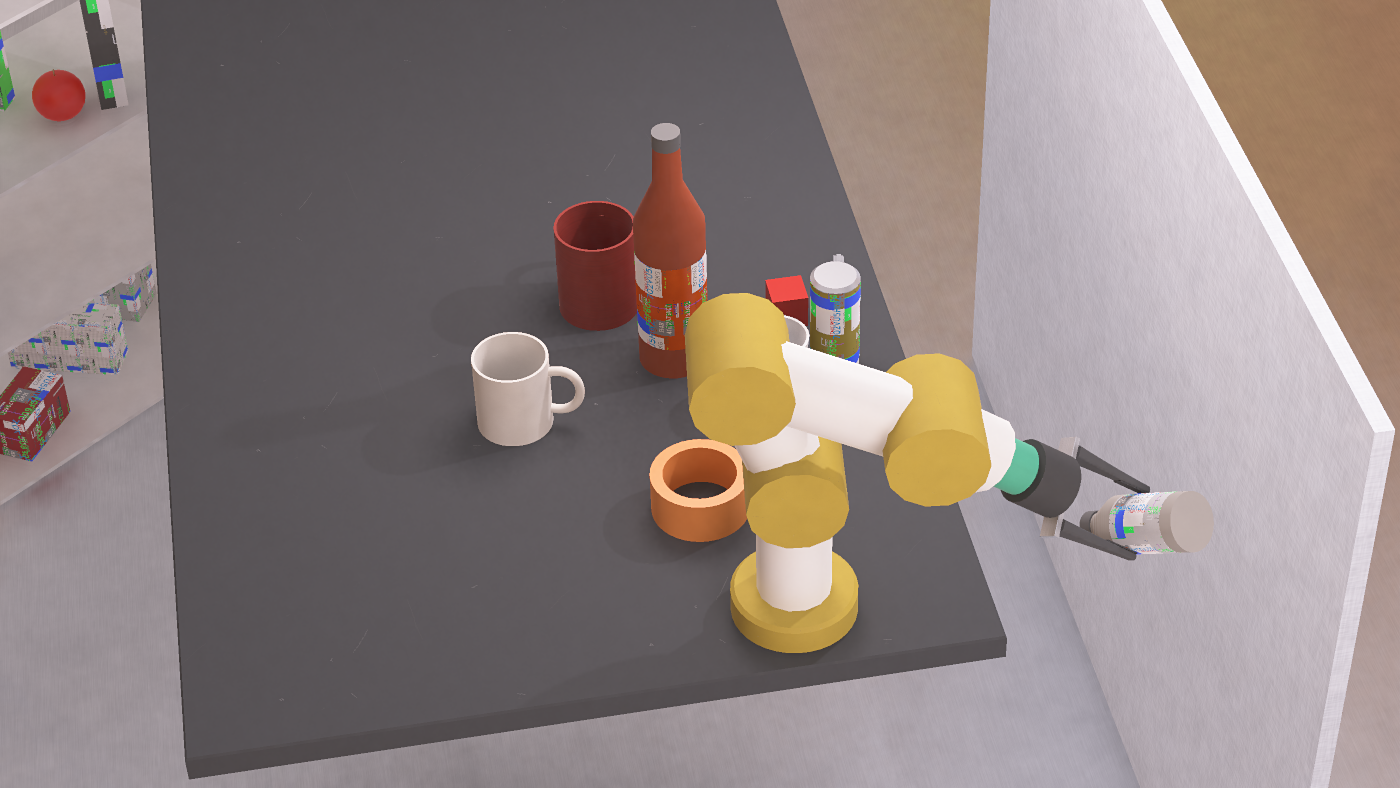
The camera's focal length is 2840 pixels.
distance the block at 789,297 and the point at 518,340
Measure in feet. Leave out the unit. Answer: 1.0
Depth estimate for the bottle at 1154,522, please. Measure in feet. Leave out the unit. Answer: 8.8
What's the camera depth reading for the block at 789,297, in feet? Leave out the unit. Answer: 10.2
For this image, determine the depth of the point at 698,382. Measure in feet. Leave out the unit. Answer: 8.3
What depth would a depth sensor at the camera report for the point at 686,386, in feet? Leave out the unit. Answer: 10.0
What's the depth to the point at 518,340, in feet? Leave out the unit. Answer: 9.8
